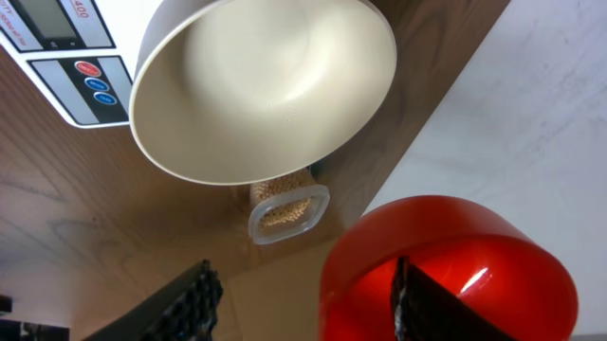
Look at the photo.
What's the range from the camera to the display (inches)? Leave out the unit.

7.2

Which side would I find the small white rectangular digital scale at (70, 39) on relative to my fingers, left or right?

left

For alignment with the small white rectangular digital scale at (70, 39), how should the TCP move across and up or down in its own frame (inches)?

left by 5.9 / up by 2.5

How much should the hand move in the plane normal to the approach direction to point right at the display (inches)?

left by 5.9 / up by 2.8

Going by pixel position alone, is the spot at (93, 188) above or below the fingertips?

above

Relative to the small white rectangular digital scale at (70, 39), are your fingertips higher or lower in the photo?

lower

